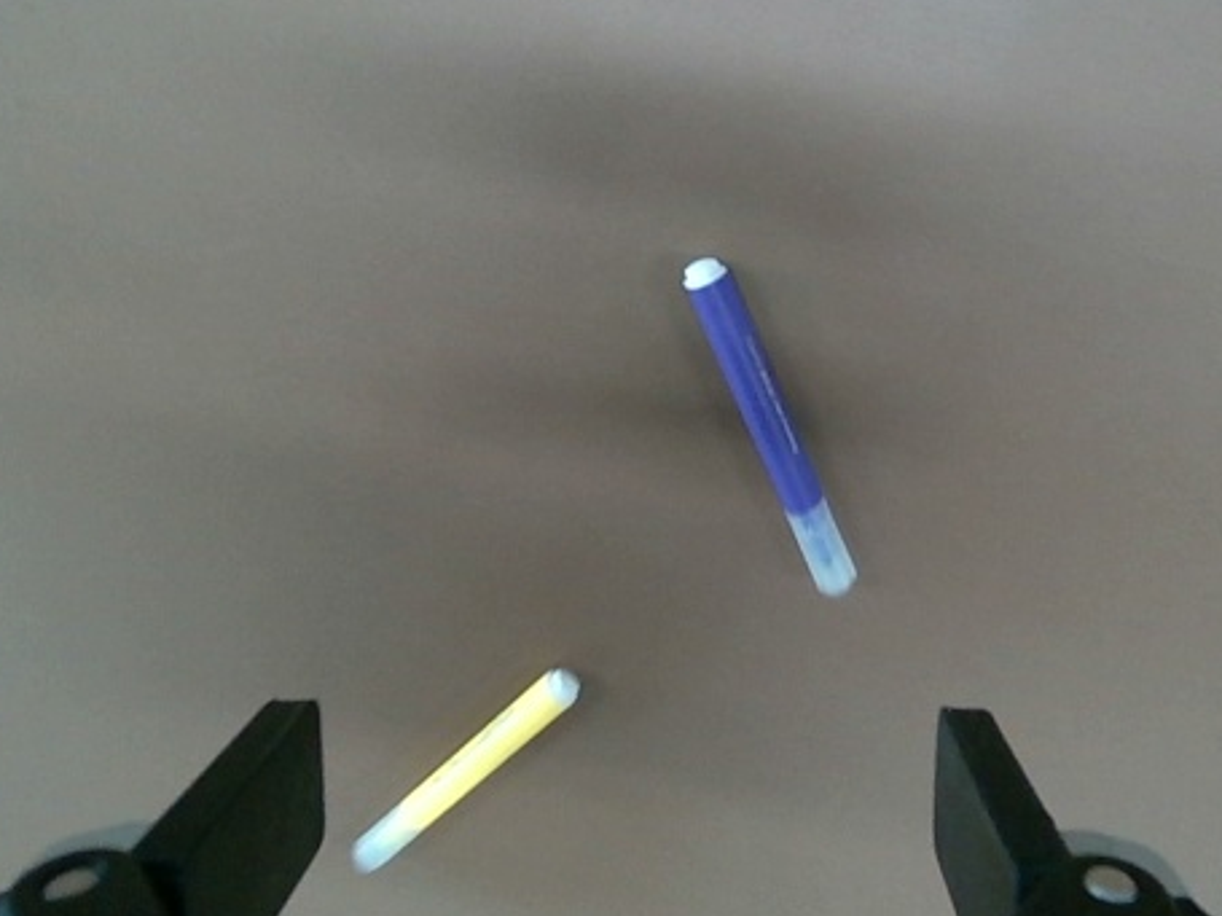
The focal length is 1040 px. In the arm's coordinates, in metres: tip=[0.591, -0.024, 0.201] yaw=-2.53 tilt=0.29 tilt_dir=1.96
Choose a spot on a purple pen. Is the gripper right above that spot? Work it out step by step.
Purple pen: at (710, 286)
Spot straight below the gripper: (704, 304)
Offset right in the picture ≈ 0.002 m
Offset up in the picture ≈ 0.007 m
Picture right, in the arm's axes = (cos(yaw), sin(yaw)) = (cos(-2.53), sin(-2.53)) = (-0.819, -0.574)
Picture up, in the arm's axes = (-sin(yaw), cos(yaw)) = (0.574, -0.819)
Move = offset right × picture right + offset up × picture up = 0.002 × (-0.819, -0.574) + 0.007 × (0.574, -0.819) = (0.002, -0.007) m
Goal = tip + move = (0.591, -0.024) + (0.002, -0.007) = (0.593, -0.031) m
Length of the move = √(0.002² + (-0.007)²) = 0.007 m
Lined up (within 0.02 m)? 0.007 < 0.02, so yes
